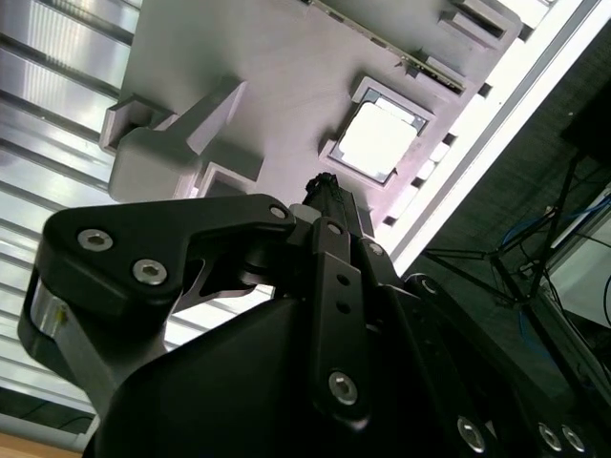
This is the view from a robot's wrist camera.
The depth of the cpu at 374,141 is 25.9 centimeters.
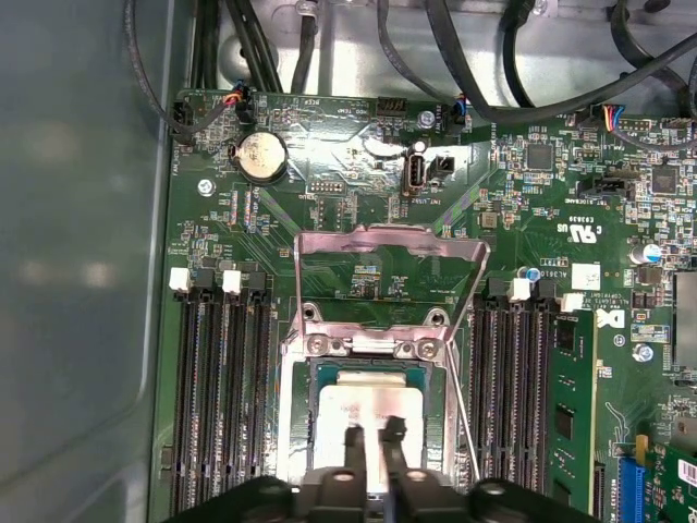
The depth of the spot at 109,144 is 14.3 centimeters.
